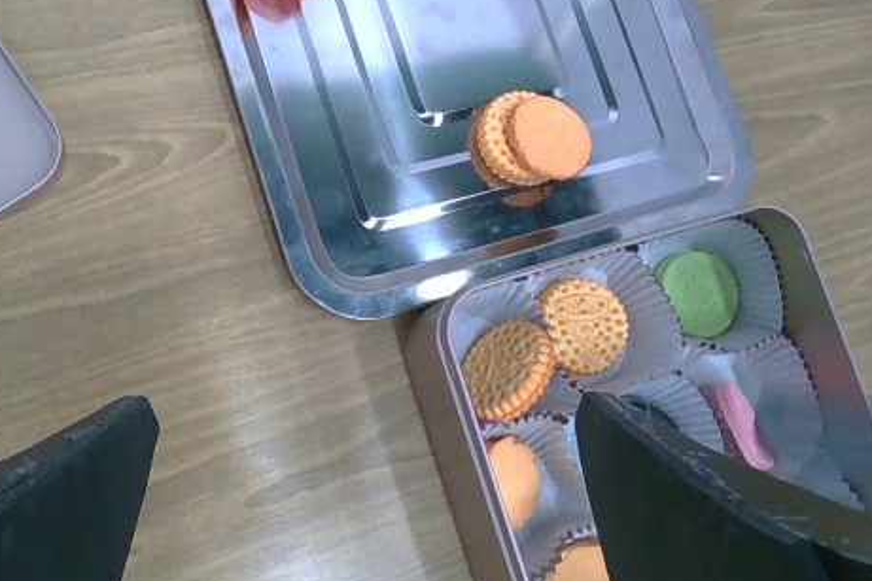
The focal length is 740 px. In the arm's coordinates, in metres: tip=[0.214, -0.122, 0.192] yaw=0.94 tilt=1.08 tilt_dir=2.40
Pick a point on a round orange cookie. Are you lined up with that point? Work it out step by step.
Round orange cookie: pixel (509, 362)
Where the gripper would land, going straight down: (280, 444)
Error right in the image ≈ 0.097 m
Error up in the image ≈ 0.035 m
Image right, in the arm's axes = (cos(yaw), sin(yaw)) = (cos(0.94), sin(0.94)) = (0.590, 0.808)
Image up, in the arm's axes = (-sin(yaw), cos(yaw)) = (-0.808, 0.590)
Move = error right × image right + error up × image up = 0.097 × (0.590, 0.808) + 0.035 × (-0.808, 0.590) = (0.029, 0.099) m
Goal = tip + move = (0.214, -0.122) + (0.029, 0.099) = (0.243, -0.023) m
Length of the move = √(0.029² + 0.099²) = 0.103 m
Lined up (within 0.02 m)? 0.103 ≥ 0.02, so no
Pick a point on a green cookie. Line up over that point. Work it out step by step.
Green cookie: pixel (698, 282)
Where the gripper would land, going straight down: (280, 444)
Error right in the image ≈ 0.212 m
Error up in the image ≈ 0.082 m
Image right, in the arm's axes = (cos(yaw), sin(yaw)) = (cos(0.94), sin(0.94)) = (0.590, 0.808)
Image up, in the arm's axes = (-sin(yaw), cos(yaw)) = (-0.808, 0.590)
Move = error right × image right + error up × image up = 0.212 × (0.590, 0.808) + 0.082 × (-0.808, 0.590) = (0.059, 0.220) m
Goal = tip + move = (0.214, -0.122) + (0.059, 0.220) = (0.273, 0.098) m
Length of the move = √(0.059² + 0.220²) = 0.228 m
Lined up before the move (within 0.02 m)? 0.228 ≥ 0.02, so no
